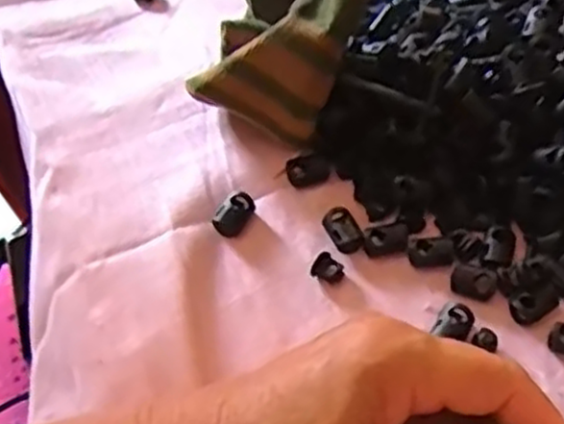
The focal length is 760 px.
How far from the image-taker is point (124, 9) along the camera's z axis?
0.442 metres

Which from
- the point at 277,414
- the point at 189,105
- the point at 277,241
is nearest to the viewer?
the point at 277,414

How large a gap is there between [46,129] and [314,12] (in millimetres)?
147

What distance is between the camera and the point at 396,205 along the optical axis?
348 millimetres

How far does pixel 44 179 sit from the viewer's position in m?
0.378

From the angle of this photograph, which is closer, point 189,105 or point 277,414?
point 277,414

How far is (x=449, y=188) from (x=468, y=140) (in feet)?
0.077

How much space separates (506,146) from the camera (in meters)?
0.335

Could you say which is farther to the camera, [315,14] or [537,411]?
[315,14]

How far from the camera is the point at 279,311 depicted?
1.065 ft

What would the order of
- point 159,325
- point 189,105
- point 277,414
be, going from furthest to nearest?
point 189,105 → point 159,325 → point 277,414

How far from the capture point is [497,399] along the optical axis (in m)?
0.239

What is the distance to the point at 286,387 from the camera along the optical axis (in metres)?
0.238

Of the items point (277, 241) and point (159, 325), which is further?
point (277, 241)

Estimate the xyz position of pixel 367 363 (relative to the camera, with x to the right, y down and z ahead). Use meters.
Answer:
(0.027, 0.047, 0.232)

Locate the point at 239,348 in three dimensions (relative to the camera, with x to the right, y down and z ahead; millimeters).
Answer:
(-17, 56, 313)

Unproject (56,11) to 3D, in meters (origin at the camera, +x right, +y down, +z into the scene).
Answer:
(-0.125, -0.112, 0.440)

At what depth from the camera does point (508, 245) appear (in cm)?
32.9

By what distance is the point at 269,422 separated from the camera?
0.231 meters

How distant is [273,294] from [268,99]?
0.092 meters

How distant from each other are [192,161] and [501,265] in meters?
0.155

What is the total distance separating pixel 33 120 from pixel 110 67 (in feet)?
0.162

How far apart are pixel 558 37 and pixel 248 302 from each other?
0.192 m
